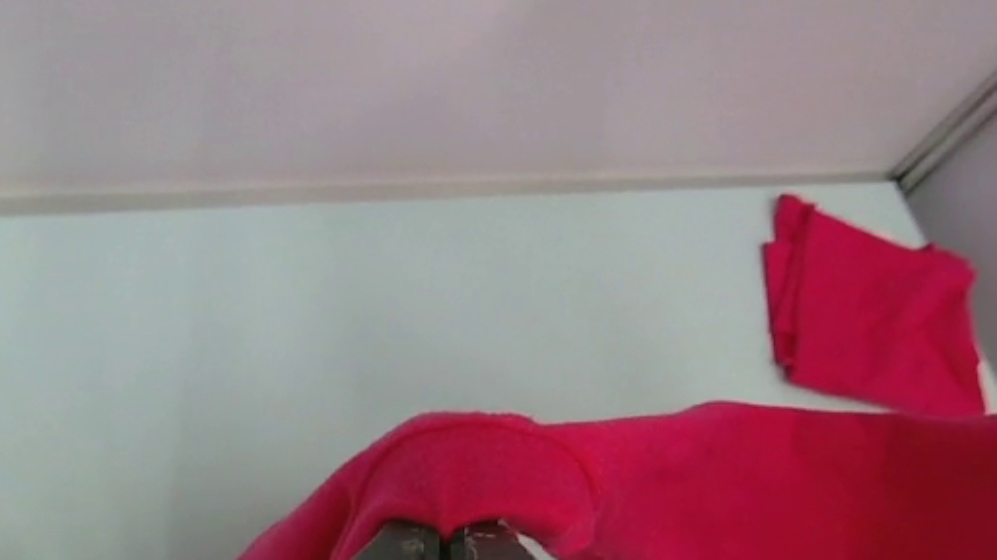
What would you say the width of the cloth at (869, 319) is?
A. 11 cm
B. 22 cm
B. 22 cm

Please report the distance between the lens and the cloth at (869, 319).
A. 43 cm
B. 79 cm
B. 79 cm

